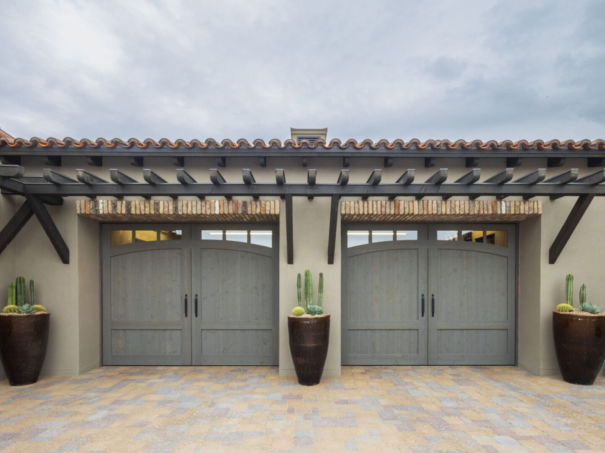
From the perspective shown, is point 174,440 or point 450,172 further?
point 450,172

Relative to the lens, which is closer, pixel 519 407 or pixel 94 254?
pixel 519 407

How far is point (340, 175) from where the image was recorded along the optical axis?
3.86 metres

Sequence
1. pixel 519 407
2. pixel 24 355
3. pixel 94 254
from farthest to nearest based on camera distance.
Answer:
pixel 94 254, pixel 24 355, pixel 519 407

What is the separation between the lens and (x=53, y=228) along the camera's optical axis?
14.3 feet

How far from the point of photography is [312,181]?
12.7 feet

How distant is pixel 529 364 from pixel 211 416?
470 centimetres

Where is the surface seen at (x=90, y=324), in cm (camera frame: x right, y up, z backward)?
(-333, -154, -494)

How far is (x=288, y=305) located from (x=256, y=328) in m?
0.86

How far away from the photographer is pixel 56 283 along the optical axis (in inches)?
185

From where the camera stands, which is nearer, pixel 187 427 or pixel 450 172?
pixel 187 427

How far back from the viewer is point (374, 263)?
5.22 metres

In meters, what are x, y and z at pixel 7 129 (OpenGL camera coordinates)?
(-26.20, 8.63, -27.92)

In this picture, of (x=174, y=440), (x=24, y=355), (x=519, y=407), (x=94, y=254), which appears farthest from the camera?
(x=94, y=254)

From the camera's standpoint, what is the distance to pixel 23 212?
4.29 metres

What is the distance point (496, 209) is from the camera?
443 centimetres

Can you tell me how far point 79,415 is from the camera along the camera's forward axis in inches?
134

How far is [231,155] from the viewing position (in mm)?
4541

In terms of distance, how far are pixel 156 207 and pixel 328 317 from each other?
9.39 feet

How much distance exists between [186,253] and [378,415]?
3677mm

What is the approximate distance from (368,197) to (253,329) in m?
2.81

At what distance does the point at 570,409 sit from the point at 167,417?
4.43 metres

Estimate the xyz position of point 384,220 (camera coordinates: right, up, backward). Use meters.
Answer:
(1.33, 0.09, -5.12)
